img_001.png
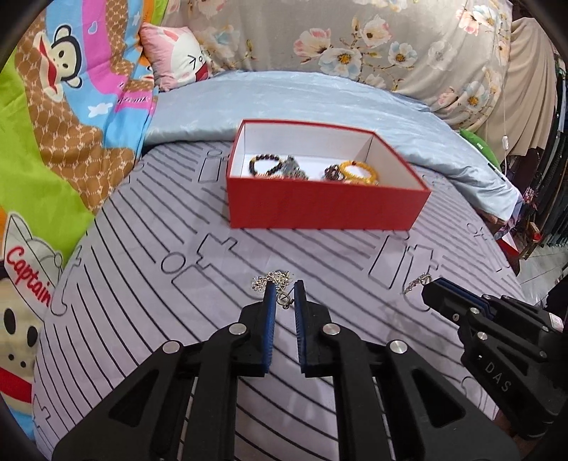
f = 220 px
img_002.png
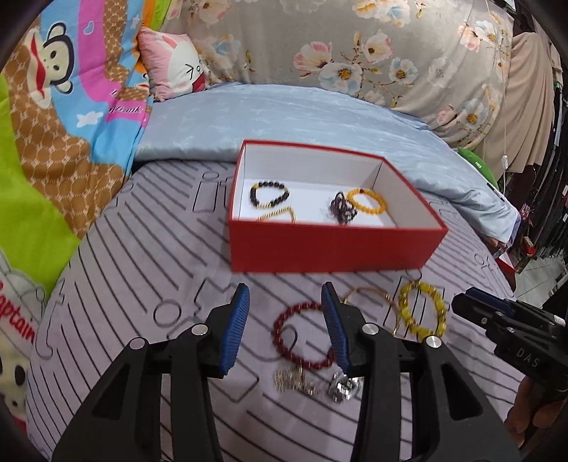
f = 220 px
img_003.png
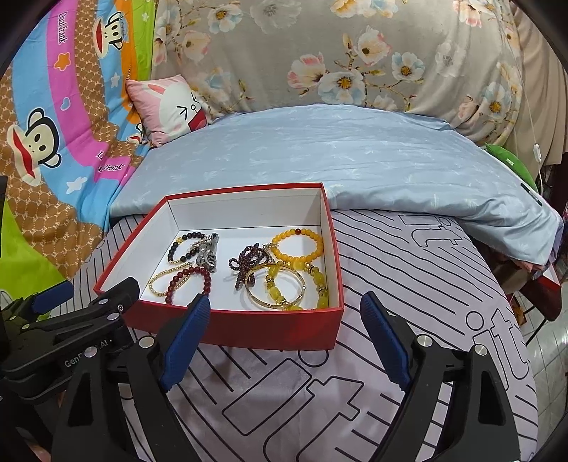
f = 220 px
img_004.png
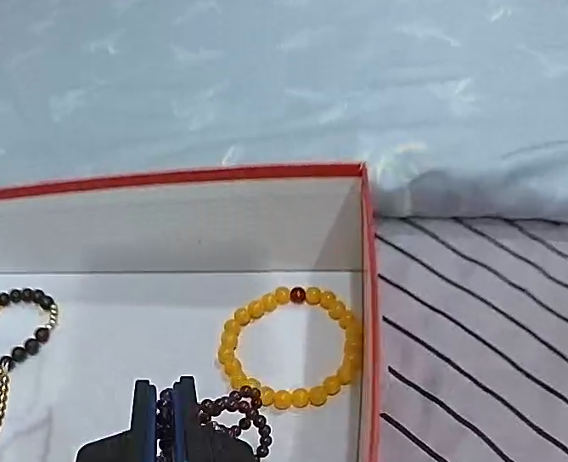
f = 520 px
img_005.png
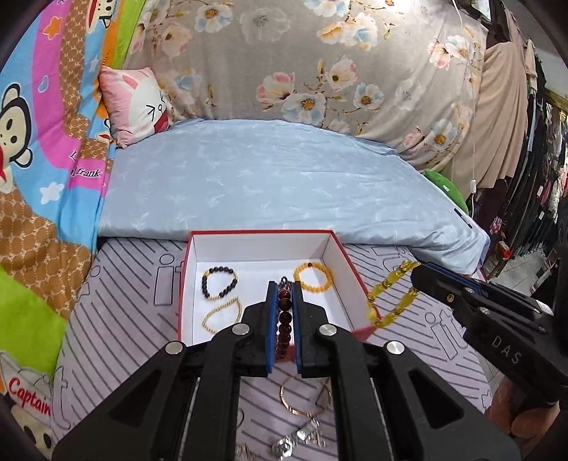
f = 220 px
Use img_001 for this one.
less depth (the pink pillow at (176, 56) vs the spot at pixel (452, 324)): the spot at pixel (452, 324)
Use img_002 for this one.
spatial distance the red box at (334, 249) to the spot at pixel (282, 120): 425 millimeters
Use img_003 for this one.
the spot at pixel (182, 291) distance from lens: 230 millimeters
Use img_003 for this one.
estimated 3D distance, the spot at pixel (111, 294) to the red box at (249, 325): 98 millimeters
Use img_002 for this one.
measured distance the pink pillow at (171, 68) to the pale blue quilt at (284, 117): 537 millimeters
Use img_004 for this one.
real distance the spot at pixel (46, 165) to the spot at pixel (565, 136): 311 millimeters
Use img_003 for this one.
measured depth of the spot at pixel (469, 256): 231 millimeters
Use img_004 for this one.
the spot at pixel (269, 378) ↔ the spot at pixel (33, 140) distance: 229 millimeters
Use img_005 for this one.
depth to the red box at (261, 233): 333 millimeters
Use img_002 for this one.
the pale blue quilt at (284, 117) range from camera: 513 millimeters
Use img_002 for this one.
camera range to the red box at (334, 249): 188 millimeters
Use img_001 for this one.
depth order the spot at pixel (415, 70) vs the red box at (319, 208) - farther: the spot at pixel (415, 70)
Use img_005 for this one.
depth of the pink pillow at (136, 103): 578 millimeters
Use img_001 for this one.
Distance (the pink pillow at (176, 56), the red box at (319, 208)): 885 millimeters
